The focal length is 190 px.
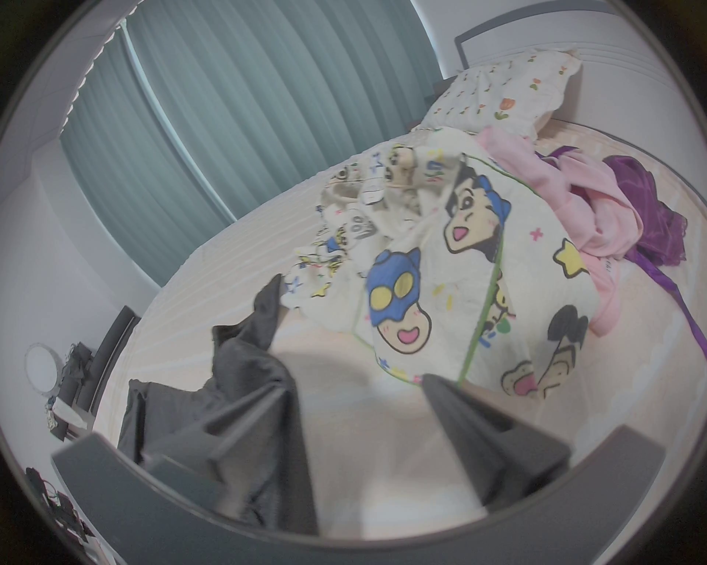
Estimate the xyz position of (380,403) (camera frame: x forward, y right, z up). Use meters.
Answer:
(0.111, 0.018, -0.078)

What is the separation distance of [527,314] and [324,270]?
0.606 feet

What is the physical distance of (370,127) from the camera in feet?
3.359

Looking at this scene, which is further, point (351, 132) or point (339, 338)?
point (351, 132)

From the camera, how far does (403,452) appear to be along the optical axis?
3.33 inches

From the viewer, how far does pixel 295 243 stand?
0.346m

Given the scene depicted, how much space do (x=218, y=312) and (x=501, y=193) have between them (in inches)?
15.67

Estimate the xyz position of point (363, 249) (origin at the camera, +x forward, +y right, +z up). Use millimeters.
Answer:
(150, 9, 27)

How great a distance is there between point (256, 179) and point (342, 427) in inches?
59.97

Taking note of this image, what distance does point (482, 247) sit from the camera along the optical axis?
0.239 ft

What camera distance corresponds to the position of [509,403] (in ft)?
0.258

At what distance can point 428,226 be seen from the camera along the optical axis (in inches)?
3.82

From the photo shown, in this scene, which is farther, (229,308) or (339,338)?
(229,308)

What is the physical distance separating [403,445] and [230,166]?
5.356ft

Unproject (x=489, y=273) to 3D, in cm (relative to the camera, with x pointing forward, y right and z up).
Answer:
(7.1, 5.9, 0.4)

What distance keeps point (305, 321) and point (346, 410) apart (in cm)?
9.9

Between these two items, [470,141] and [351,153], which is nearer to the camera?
[470,141]

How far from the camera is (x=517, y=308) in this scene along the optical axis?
67 mm

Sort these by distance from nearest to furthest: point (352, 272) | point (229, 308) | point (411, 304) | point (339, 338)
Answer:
point (411, 304), point (339, 338), point (352, 272), point (229, 308)

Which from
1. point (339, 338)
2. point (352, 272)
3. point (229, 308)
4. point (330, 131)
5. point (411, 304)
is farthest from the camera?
point (330, 131)

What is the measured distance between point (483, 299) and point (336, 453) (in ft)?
0.405

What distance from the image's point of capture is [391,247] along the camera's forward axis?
11.0 centimetres

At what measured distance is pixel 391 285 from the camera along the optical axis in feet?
0.321
